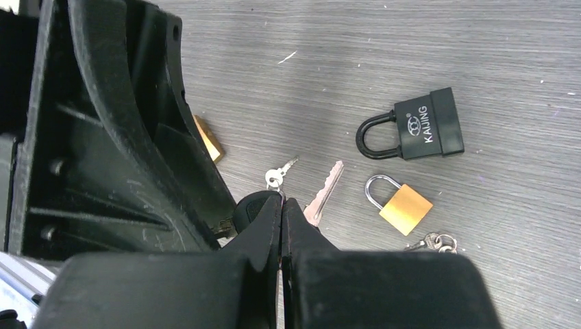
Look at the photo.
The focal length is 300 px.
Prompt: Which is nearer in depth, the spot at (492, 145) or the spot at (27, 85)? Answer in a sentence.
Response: Weighing the spot at (492, 145) against the spot at (27, 85) for camera distance, the nearer is the spot at (27, 85).

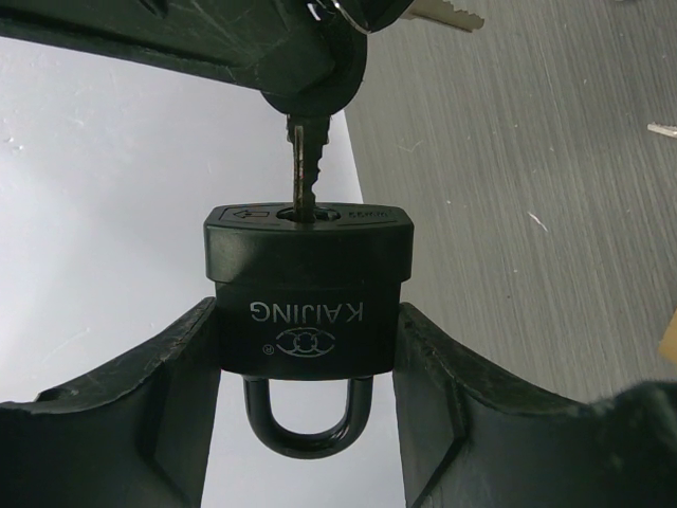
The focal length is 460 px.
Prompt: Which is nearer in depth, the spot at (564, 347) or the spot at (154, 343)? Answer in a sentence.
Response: Weighing the spot at (564, 347) against the spot at (154, 343) for camera distance, the nearer is the spot at (154, 343).

